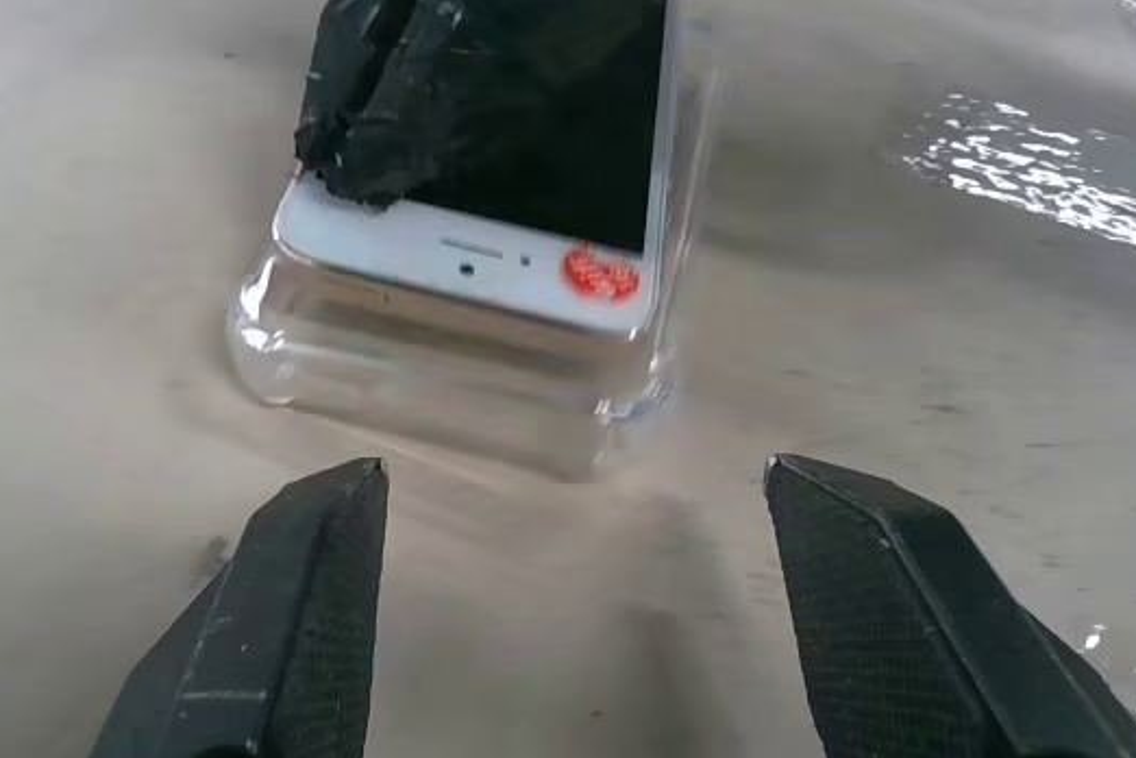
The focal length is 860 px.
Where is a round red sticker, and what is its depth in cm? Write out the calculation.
Position in the image: (597, 275)
Endpoints: (565, 263), (636, 290)
Size in the image = √((636 - 565)² + (290 - 263)²) = 76 px
Physical size ≈ 1.1 cm
Depth = focal length · physical size / size in the image = 860 · 1.1 / 76 = 12.4 cm
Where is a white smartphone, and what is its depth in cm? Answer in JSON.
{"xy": [553, 240], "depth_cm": 12.4}
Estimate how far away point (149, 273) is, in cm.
12.3
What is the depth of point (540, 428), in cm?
11.9
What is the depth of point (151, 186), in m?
0.134
